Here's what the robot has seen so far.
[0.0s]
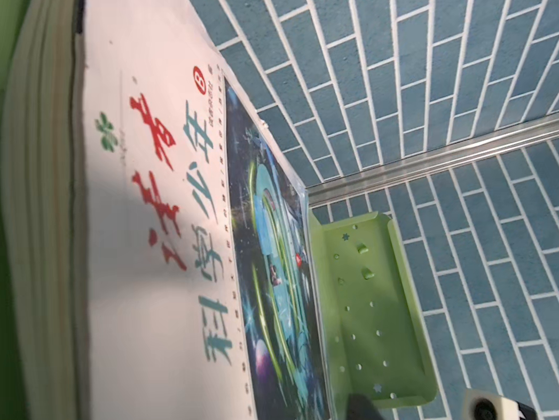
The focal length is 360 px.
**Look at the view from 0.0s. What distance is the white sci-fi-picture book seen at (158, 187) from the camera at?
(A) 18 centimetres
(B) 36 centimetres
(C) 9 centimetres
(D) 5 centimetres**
(C)

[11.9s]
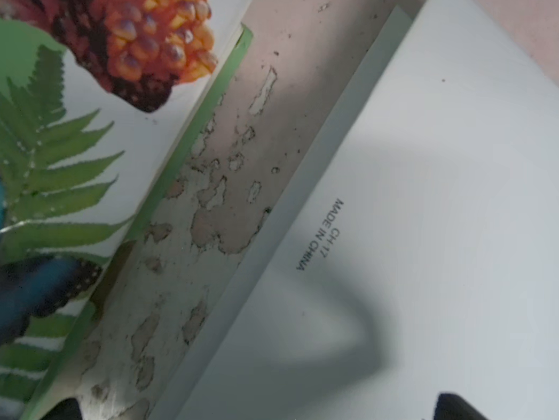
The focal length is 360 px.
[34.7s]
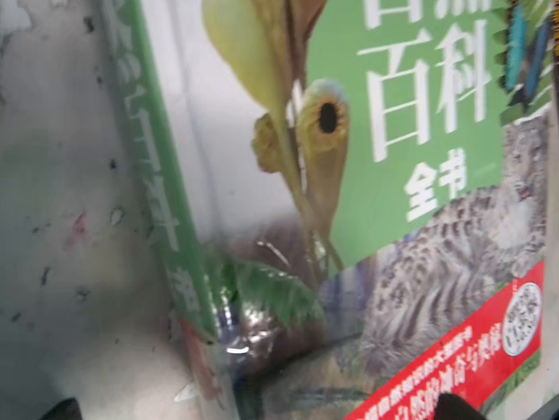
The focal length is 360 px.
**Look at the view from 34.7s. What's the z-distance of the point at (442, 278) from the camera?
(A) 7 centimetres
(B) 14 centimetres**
(B)

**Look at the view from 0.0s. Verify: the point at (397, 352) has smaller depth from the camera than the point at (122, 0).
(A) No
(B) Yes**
(A)

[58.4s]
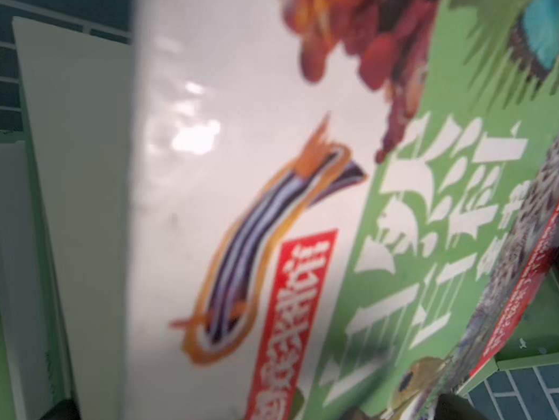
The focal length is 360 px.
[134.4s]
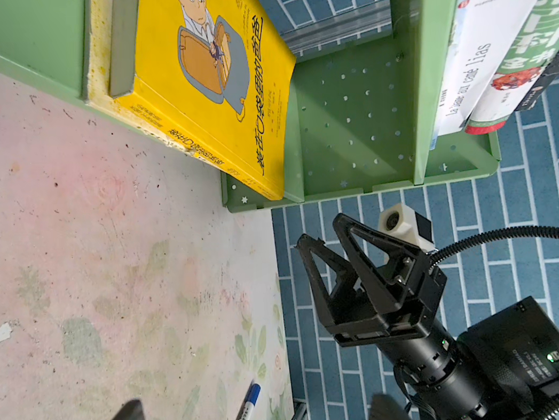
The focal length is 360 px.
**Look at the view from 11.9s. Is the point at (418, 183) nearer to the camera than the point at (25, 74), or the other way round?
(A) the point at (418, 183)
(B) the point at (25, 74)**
(B)

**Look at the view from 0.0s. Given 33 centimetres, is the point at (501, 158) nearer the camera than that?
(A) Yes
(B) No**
(B)

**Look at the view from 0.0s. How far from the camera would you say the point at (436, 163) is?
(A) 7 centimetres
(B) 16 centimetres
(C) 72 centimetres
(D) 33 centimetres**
(C)

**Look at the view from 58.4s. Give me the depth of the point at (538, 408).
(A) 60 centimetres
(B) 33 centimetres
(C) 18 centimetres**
(A)

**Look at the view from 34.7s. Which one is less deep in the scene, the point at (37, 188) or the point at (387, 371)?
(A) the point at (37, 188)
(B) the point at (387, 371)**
(A)

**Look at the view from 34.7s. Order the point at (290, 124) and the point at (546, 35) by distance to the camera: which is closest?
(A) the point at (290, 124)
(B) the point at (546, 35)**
(A)

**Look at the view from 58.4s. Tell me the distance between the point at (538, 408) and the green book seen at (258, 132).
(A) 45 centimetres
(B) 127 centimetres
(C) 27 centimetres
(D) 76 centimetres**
(D)

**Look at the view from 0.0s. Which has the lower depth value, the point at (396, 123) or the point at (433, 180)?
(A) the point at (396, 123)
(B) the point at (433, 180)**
(A)

